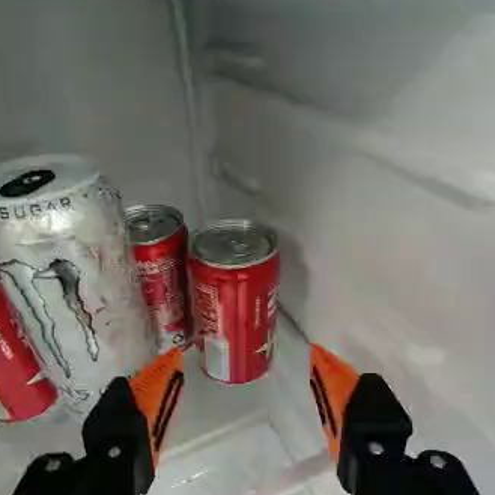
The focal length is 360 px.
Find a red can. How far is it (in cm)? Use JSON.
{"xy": [233, 267], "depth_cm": 19.8}
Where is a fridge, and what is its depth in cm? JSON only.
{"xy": [461, 110], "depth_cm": 12.9}
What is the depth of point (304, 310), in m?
0.282
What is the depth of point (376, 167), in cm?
17.2
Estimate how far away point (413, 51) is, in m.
0.137
